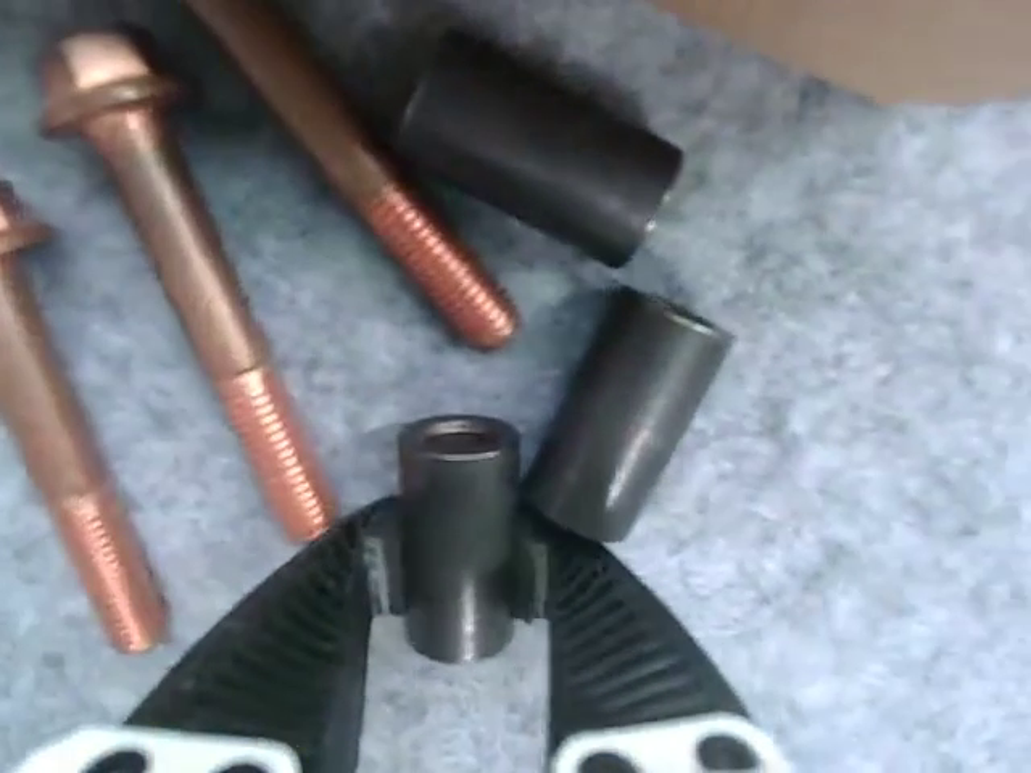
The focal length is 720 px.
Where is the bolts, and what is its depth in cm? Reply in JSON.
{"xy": [169, 274], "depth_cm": 10.3}
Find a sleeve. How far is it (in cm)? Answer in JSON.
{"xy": [459, 485], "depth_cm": 10.2}
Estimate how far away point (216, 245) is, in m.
0.104
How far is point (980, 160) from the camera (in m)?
0.100
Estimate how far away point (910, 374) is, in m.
0.109
